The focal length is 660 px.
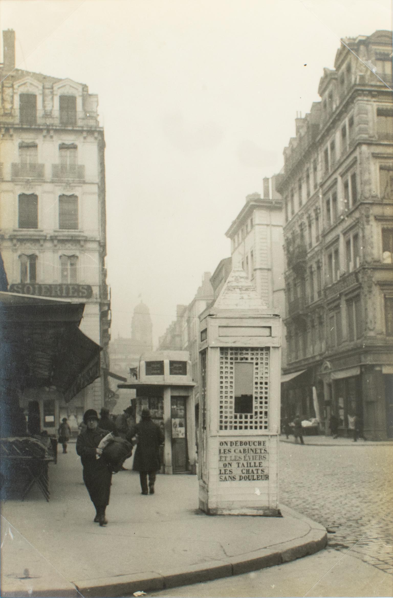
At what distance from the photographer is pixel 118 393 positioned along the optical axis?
39438 millimetres

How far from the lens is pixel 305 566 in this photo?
6.20 meters

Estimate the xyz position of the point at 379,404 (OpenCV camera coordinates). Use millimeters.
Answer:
(7891, 4527, 28516)

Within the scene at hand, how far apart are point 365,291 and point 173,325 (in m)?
19.3

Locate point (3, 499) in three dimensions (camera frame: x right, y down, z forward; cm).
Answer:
(-289, 300, 991)

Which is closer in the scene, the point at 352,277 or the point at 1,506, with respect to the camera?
the point at 1,506

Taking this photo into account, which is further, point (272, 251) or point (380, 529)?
point (272, 251)

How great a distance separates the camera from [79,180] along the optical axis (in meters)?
29.0

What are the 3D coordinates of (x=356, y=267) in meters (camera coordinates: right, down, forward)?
(6.96, -1.36, 28.92)

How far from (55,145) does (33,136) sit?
1.77m

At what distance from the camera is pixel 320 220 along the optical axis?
32875 millimetres

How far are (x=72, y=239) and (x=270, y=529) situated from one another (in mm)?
20719

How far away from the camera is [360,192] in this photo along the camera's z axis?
2769cm

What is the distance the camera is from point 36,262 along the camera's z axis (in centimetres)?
2652

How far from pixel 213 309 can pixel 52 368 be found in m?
9.56

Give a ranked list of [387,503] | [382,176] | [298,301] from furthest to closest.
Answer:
[298,301] → [382,176] → [387,503]

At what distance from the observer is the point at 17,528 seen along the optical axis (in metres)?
7.54

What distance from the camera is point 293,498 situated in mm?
11188

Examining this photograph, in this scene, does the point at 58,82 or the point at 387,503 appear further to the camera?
the point at 58,82

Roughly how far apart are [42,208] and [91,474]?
62.7 ft

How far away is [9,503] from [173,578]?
5.02 meters

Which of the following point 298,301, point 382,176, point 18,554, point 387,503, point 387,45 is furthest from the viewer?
point 298,301

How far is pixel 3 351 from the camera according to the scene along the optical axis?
11.3m
